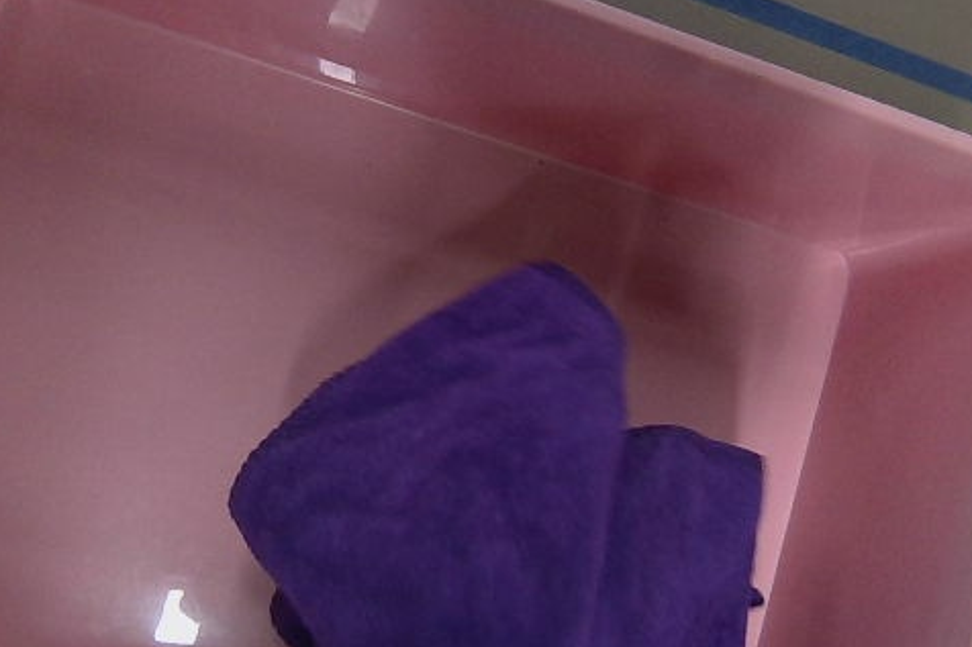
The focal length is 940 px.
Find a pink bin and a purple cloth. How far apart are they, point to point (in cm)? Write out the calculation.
Pink bin: pixel (197, 135), depth: about 30.4 cm
Purple cloth: pixel (515, 574), depth: about 27.4 cm
Difference in the image plane: about 16.9 cm
Depth difference = 30.4 - 27.4 = 3.0 cm
Total distance = sqrt(difference in the image plane^2 + depth difference^2) = sqrt(16.9^2 + 3.0^2) = 17.2 cm
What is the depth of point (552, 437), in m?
0.299
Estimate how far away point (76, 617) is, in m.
0.297
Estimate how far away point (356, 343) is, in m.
0.312
